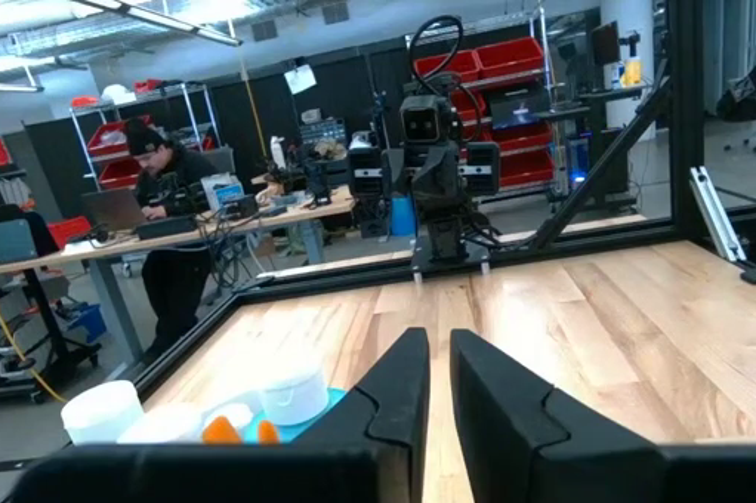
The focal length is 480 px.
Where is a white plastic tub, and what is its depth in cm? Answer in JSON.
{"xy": [101, 413], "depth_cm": 19.3}
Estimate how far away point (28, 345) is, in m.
2.567
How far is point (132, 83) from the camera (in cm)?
468.2
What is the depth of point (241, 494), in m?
0.035
